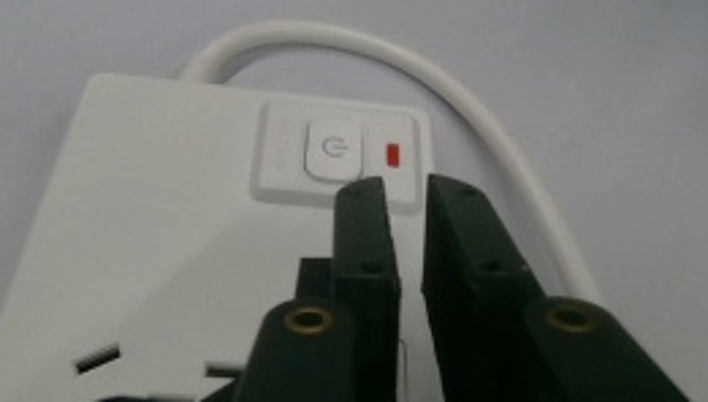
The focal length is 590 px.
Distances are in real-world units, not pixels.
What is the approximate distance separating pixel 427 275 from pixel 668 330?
91 millimetres

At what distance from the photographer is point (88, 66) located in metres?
0.171

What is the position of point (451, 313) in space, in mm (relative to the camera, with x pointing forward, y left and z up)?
(84, -14, -16)

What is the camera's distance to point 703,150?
189 millimetres

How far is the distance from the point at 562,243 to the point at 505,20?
9.5 cm

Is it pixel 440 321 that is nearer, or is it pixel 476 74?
pixel 440 321

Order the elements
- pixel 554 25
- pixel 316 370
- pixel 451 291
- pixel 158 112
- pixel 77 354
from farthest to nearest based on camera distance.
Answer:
pixel 554 25 → pixel 158 112 → pixel 77 354 → pixel 451 291 → pixel 316 370

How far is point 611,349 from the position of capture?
66mm

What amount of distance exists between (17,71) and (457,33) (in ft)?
0.454

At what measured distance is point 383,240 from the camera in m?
0.084

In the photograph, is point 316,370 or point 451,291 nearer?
point 316,370

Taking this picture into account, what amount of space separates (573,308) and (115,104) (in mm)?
109

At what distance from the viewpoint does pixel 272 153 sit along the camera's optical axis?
13.3 cm

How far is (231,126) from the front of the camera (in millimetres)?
137

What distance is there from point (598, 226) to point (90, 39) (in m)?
0.160

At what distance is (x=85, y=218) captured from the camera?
119 mm

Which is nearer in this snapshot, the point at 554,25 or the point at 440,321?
the point at 440,321

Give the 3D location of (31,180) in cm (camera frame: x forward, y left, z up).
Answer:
(14.9, 8.3, 0.5)

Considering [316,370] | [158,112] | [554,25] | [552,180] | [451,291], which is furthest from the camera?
[554,25]

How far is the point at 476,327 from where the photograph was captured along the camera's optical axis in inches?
2.96

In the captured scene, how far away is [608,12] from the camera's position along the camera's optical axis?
22.1cm

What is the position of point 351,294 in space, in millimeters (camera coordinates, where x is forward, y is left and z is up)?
(76, 0, -12)

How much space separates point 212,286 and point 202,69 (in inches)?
2.92
